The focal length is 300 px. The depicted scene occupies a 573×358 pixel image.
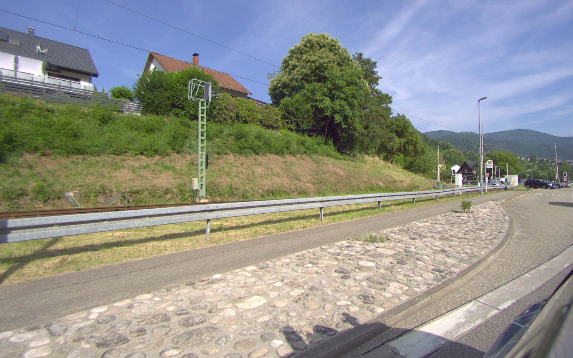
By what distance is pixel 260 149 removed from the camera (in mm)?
25634

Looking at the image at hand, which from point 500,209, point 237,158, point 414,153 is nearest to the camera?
point 500,209

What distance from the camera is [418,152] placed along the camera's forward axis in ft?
154

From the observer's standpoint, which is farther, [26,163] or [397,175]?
[397,175]

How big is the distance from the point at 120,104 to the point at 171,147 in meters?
6.36

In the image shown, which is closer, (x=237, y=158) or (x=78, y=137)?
(x=78, y=137)

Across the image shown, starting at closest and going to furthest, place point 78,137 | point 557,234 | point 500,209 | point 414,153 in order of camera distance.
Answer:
point 557,234 < point 500,209 < point 78,137 < point 414,153

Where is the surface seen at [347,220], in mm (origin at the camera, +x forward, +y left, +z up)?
(9711, -2117, -1422)

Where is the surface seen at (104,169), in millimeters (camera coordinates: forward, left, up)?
(16648, 10011, 303)

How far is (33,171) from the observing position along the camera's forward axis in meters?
14.5

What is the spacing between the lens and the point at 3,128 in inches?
637

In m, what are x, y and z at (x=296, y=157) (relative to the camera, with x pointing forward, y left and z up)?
(28.12, -1.29, 1.61)

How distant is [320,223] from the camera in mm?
8881

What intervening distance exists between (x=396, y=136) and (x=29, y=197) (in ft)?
144

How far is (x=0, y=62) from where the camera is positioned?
3682 mm

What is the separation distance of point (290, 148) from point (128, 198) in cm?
1646

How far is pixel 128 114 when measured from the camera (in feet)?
73.2

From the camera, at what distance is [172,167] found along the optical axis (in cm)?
1904

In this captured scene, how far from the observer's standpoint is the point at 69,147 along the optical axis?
55.2 feet

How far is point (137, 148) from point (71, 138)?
3.55m

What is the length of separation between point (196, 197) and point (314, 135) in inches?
834

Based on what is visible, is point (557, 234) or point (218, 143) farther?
point (218, 143)

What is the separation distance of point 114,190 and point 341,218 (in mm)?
12123
